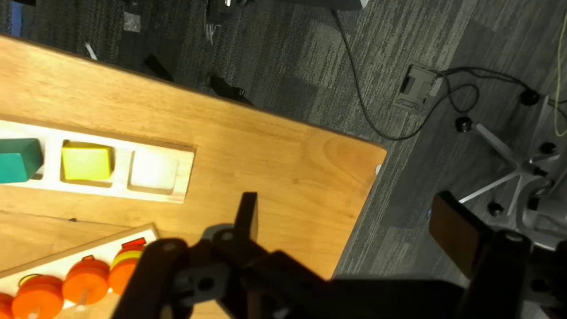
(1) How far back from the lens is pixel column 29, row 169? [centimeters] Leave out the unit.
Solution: 24.8
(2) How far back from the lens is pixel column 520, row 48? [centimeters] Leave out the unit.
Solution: 153.5
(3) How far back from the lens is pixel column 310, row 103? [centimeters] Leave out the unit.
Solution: 133.6
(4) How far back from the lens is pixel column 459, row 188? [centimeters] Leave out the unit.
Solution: 173.3
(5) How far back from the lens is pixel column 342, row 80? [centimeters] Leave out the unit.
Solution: 133.9
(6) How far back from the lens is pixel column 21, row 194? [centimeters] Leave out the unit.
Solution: 27.9
